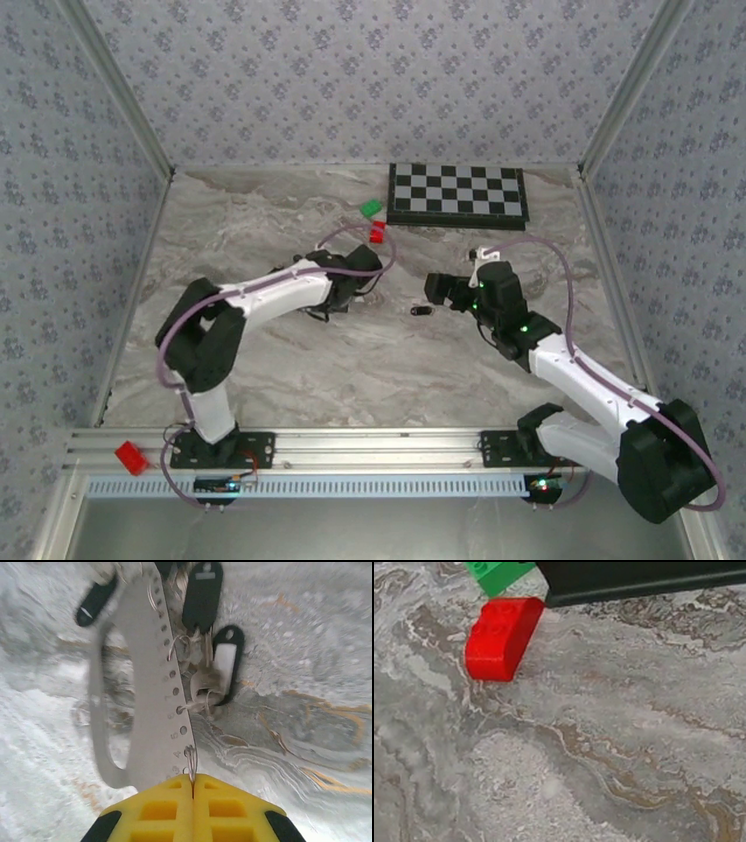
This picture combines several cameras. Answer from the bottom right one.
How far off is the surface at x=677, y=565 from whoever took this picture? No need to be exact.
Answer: about 32 centimeters
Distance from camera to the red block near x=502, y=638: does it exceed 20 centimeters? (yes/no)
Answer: yes
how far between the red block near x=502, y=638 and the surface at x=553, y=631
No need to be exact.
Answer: about 3 centimeters
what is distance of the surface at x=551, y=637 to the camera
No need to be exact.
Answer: about 36 centimeters
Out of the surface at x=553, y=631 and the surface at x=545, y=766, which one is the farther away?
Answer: the surface at x=553, y=631
